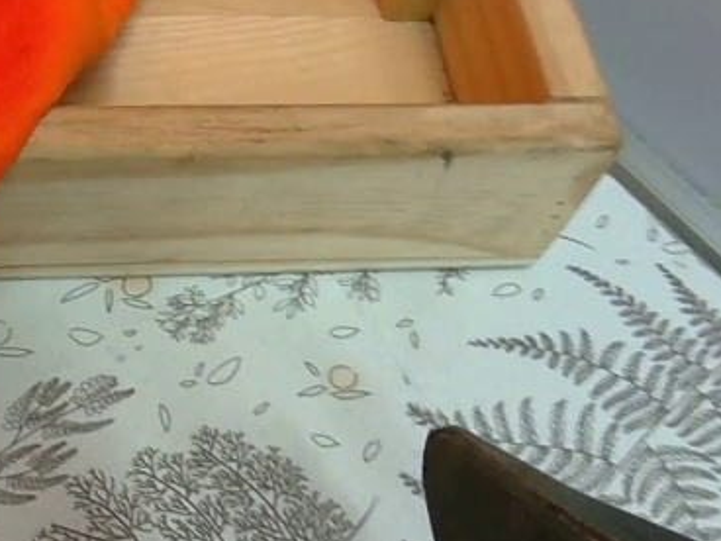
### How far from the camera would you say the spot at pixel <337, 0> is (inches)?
The depth is 11.9 in.

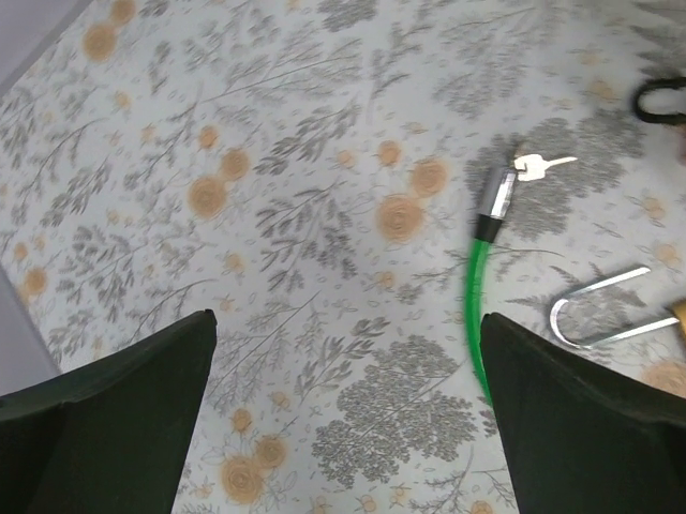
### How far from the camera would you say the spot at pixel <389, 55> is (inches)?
The depth is 15.2 in.

